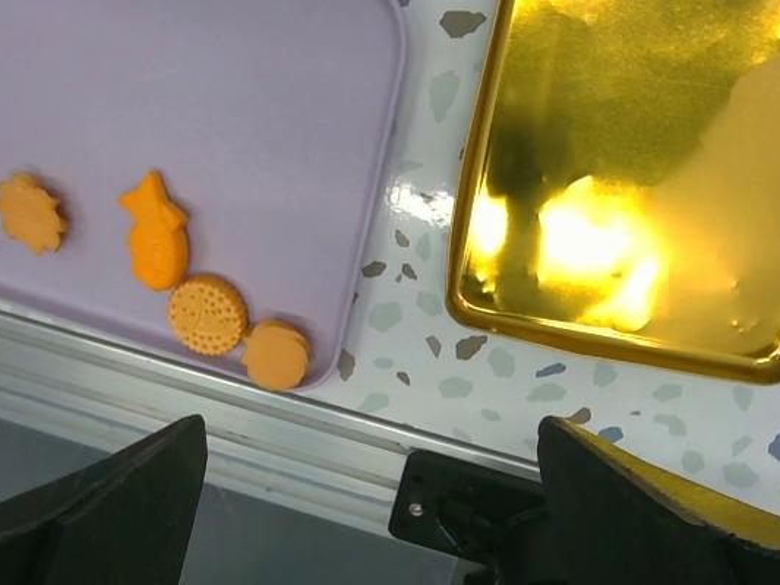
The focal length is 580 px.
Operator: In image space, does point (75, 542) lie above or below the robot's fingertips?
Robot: below
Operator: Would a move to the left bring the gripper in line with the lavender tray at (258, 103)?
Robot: yes
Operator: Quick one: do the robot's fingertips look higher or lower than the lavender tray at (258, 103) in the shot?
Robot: lower
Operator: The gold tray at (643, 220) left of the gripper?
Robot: no
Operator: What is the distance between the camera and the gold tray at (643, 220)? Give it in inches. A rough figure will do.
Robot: 11
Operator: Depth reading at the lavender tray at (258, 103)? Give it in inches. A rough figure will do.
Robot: 11
